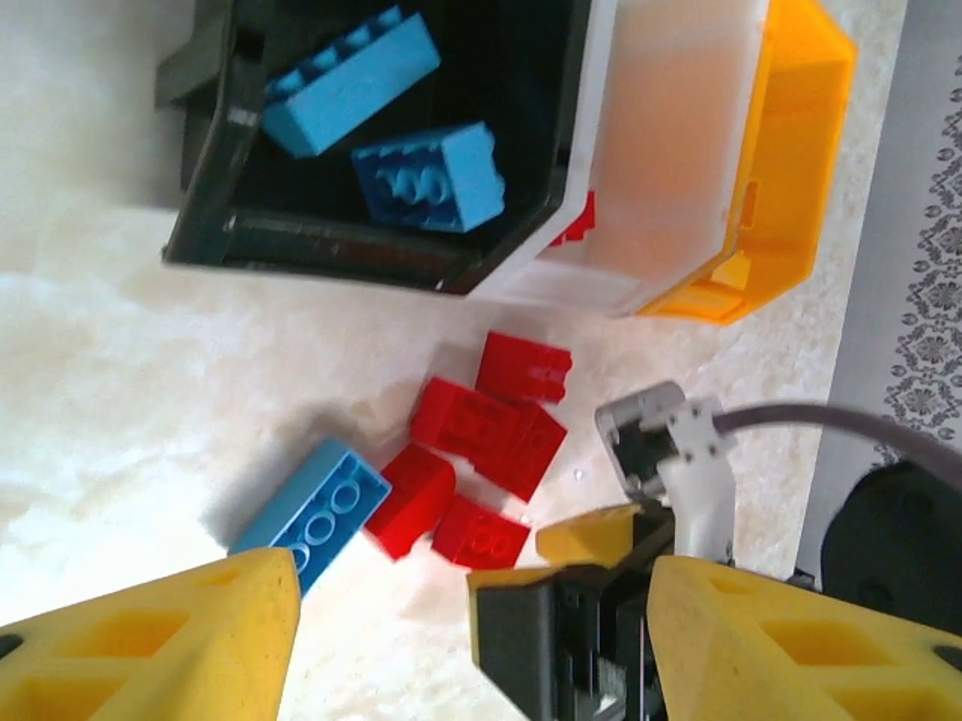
Quick one: left or right to line the gripper up with the blue lego @ (341, 86)?
Answer:
left
As the frame is displayed, does the blue brick @ (335, 491) sit down or up from the blue lego @ (341, 86)?
Answer:
down
Does the blue brick @ (335, 491) need to be pushed right or left to be horizontally centred in the photo?
Answer:
right
